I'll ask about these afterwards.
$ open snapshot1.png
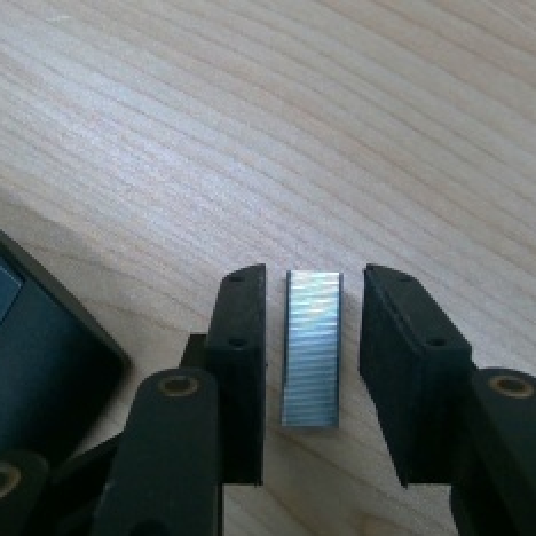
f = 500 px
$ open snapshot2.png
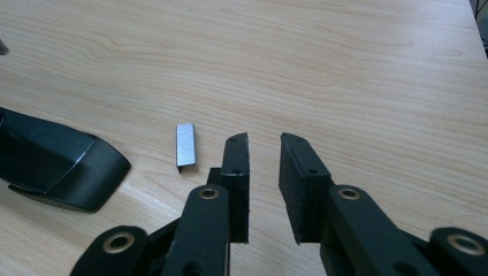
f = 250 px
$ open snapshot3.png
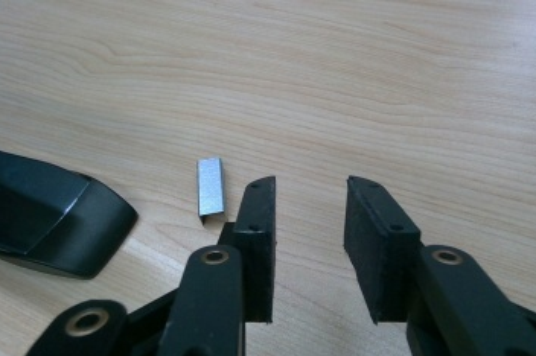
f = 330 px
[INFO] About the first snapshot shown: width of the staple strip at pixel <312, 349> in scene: 1.2 cm.
